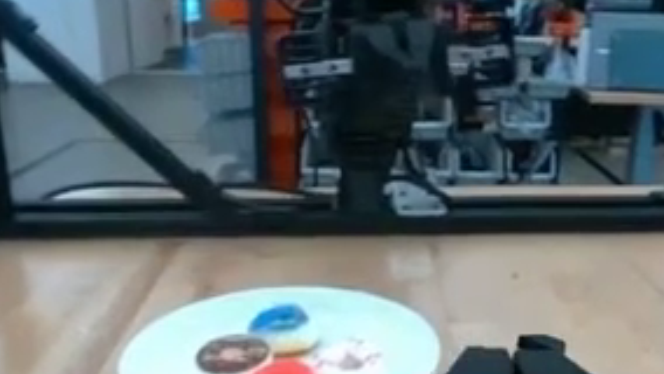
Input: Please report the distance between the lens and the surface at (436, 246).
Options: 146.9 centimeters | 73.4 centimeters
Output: 73.4 centimeters
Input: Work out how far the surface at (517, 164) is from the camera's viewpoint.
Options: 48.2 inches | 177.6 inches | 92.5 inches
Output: 92.5 inches
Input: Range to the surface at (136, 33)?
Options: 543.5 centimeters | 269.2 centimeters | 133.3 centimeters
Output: 543.5 centimeters
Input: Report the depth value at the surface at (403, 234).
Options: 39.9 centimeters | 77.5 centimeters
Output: 77.5 centimeters
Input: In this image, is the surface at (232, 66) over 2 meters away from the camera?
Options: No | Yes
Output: Yes
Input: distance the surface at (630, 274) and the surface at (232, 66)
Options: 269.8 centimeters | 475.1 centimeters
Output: 269.8 centimeters
